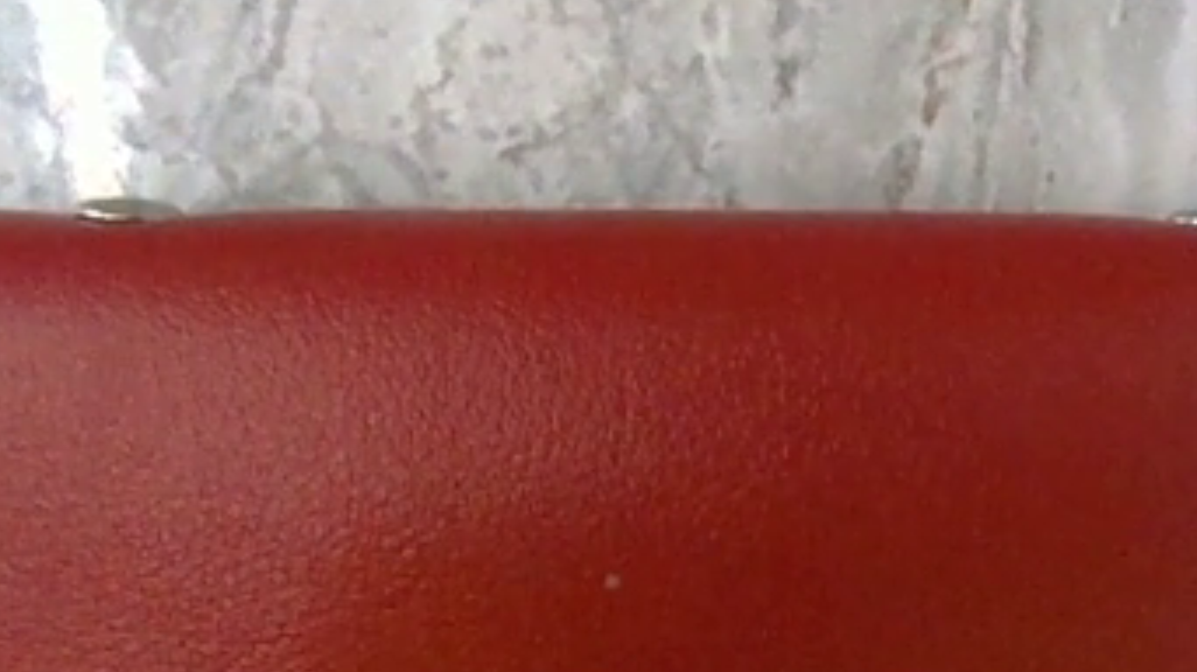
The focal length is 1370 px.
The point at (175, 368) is 2.1 cm above the floor.
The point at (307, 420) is 2.1 cm above the floor.
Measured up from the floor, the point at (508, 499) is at 2.1 cm.
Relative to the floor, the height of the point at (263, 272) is 1.9 cm.
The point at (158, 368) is 2.1 cm above the floor.
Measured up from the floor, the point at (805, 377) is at 2.1 cm.
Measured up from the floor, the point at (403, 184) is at 0.0 cm.
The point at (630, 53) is 0.0 cm above the floor.
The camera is 10.2 cm above the floor.
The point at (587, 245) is 1.7 cm above the floor.
